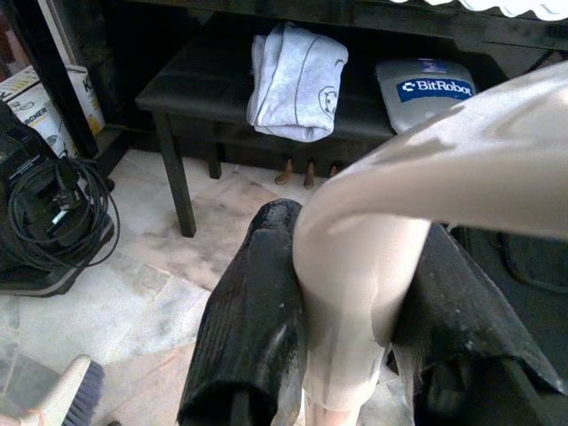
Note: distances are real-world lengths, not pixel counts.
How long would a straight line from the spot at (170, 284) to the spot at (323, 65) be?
About 61.3 cm.

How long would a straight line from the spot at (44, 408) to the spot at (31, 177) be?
About 41.1 cm.

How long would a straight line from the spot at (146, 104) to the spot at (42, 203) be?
About 29.9 cm.

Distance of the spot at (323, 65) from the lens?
About 63.7 cm.

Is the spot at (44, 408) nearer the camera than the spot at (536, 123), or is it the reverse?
The spot at (536, 123).

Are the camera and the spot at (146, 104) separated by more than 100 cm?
No.

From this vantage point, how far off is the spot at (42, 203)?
About 71.4 cm.

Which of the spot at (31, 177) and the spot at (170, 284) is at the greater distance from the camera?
The spot at (170, 284).

